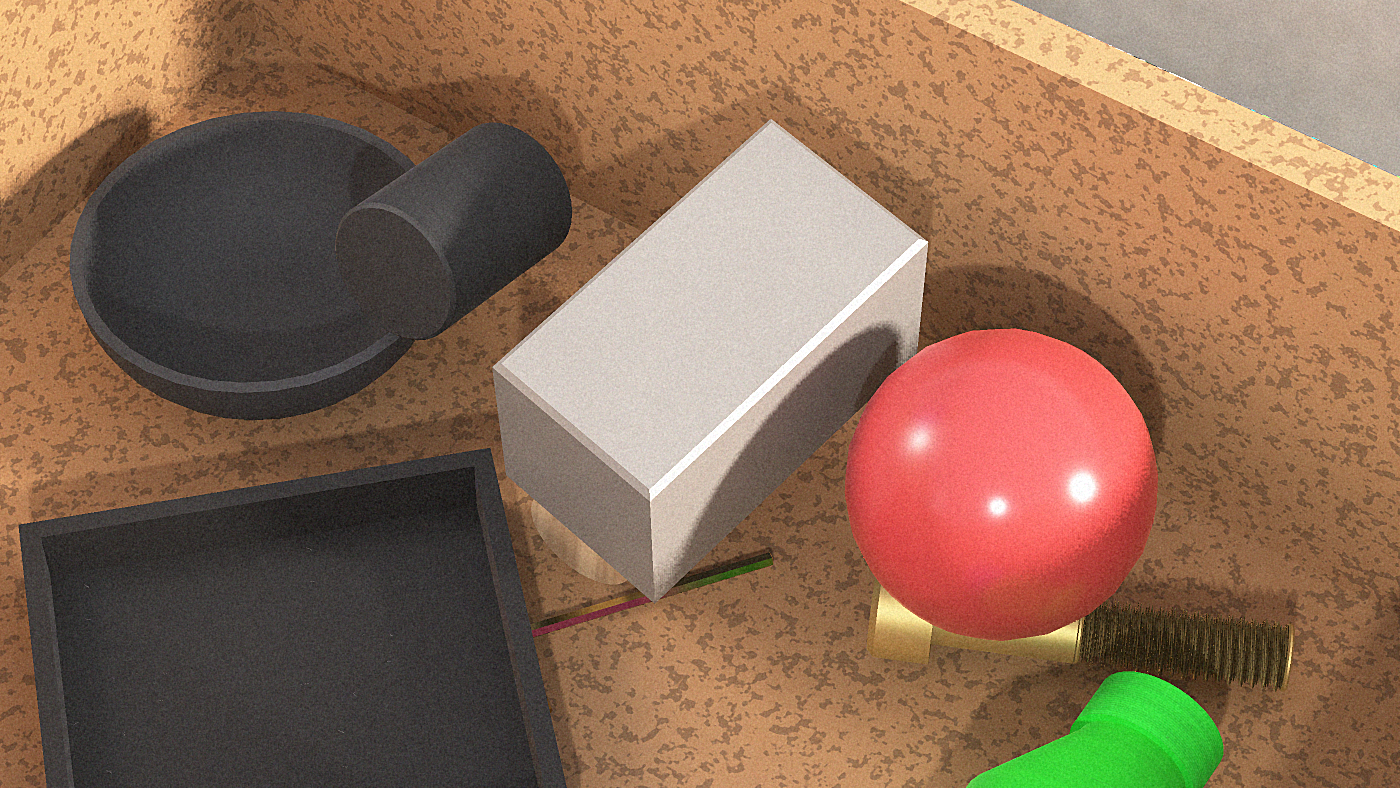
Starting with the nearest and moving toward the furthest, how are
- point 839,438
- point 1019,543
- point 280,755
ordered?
point 1019,543 < point 280,755 < point 839,438

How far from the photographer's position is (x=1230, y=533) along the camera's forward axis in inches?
30.21

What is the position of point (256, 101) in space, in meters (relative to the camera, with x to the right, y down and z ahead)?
(-0.115, -0.076, 0.853)

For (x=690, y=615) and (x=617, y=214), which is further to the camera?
(x=617, y=214)

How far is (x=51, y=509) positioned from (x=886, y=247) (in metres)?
0.21

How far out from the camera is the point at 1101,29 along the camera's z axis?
3.211 feet

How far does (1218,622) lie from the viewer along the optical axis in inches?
28.67

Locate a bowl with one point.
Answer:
[236,265]

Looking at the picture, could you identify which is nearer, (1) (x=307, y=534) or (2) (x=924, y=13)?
(2) (x=924, y=13)

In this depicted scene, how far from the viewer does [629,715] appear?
73.4 cm

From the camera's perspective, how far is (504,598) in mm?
728

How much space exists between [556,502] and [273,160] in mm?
140

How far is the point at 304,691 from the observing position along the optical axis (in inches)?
28.73

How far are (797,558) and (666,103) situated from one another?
114 millimetres

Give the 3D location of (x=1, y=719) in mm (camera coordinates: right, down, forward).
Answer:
(-155, 72, 732)

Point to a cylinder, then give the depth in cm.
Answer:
(453,230), 73.6 cm

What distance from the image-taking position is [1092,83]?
0.70 metres

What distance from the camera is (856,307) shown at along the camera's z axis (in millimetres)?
701

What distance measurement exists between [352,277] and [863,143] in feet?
0.40
